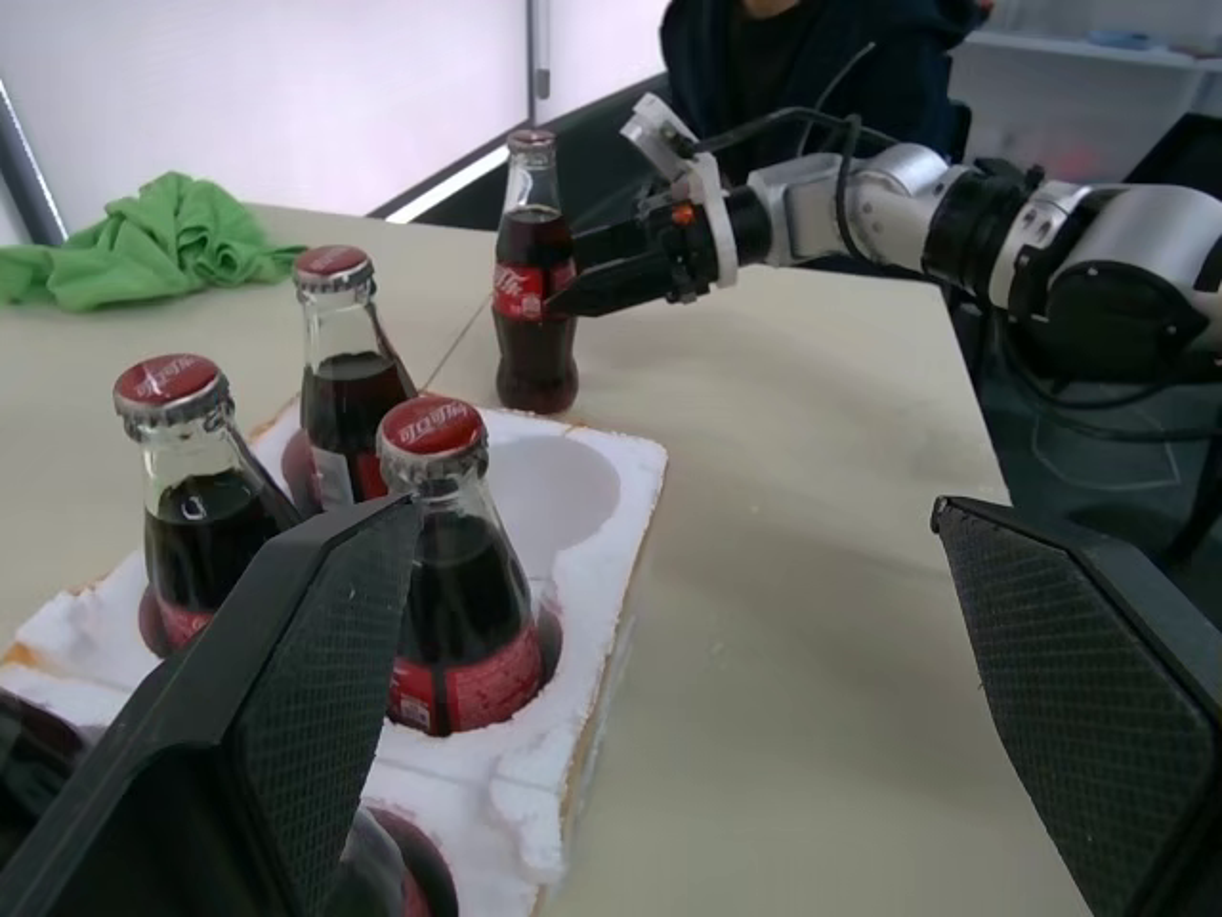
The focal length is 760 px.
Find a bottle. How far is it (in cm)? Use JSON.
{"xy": [537, 373], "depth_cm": 49.4}
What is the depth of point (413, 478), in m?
0.195
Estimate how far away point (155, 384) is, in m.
0.211
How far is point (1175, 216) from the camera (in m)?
0.323
